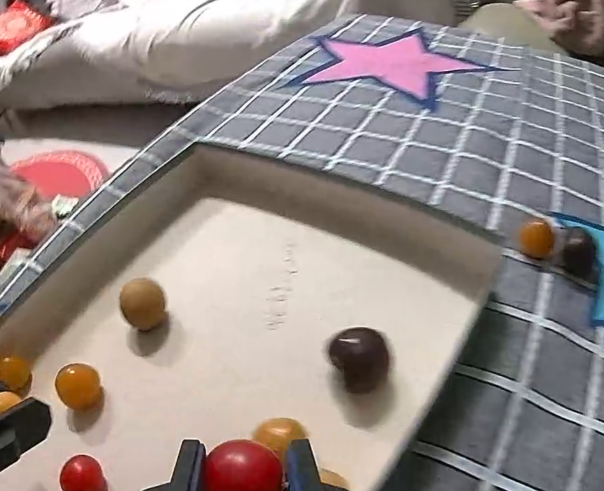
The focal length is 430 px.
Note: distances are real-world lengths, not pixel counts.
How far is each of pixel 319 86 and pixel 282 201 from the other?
0.626 ft

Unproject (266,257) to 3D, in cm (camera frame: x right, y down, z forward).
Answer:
(-2.0, 0.6, 24.2)

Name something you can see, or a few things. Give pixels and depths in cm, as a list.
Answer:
- white tray (254,261): 24.0 cm

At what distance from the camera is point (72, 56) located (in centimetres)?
143.6

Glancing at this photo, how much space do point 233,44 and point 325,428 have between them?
44.72 inches

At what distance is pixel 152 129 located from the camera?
157.5 cm

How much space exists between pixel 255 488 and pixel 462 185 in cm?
23.6

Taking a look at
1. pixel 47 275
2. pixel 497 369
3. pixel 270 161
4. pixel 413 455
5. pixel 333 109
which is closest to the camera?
pixel 413 455

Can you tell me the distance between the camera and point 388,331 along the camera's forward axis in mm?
198

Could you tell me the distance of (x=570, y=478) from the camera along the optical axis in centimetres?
13.7

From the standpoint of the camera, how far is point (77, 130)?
1.808 metres

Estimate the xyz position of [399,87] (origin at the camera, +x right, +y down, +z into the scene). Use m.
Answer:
(0.096, -0.155, 0.388)

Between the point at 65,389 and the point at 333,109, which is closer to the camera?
the point at 65,389

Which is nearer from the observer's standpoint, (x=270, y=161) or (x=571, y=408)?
(x=571, y=408)

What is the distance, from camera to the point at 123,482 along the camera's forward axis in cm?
15.5

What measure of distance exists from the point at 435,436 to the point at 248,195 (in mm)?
186

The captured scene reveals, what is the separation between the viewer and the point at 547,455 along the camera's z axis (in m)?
0.146

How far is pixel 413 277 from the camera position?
0.720 feet
